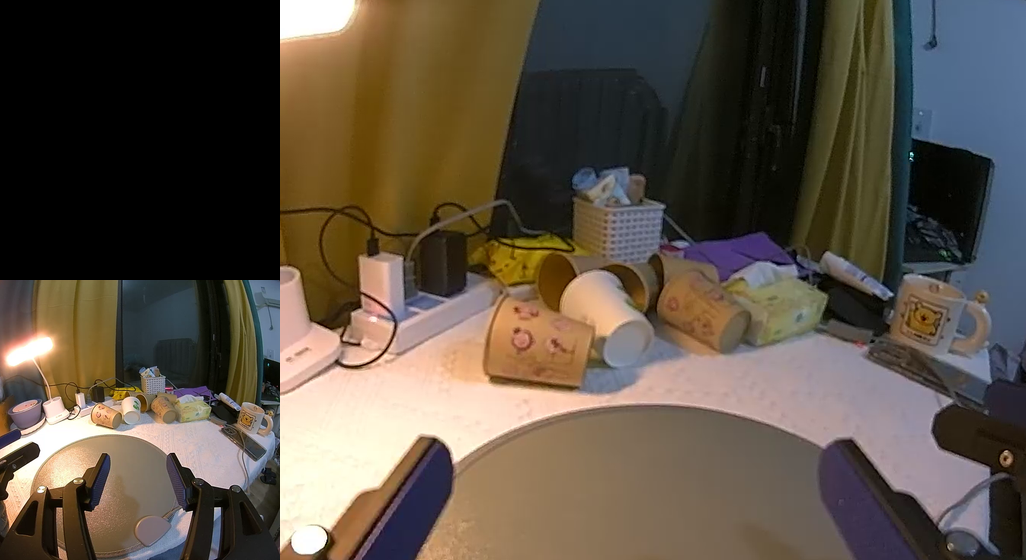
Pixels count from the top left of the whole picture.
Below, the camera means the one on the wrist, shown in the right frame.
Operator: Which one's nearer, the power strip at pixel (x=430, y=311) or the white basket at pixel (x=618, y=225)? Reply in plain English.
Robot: The nearer to the camera, of the power strip at pixel (x=430, y=311) and the white basket at pixel (x=618, y=225), is the power strip.
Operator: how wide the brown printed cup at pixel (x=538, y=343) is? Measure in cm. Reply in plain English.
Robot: A grasp on the brown printed cup at pixel (x=538, y=343) requires a jaw opening of about 8.3 centimeters.
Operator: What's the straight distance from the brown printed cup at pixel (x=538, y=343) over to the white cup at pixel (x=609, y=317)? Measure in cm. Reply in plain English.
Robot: The estimated distance from the white cup at pixel (x=609, y=317) to the brown printed cup at pixel (x=538, y=343) is 8.1 centimeters.
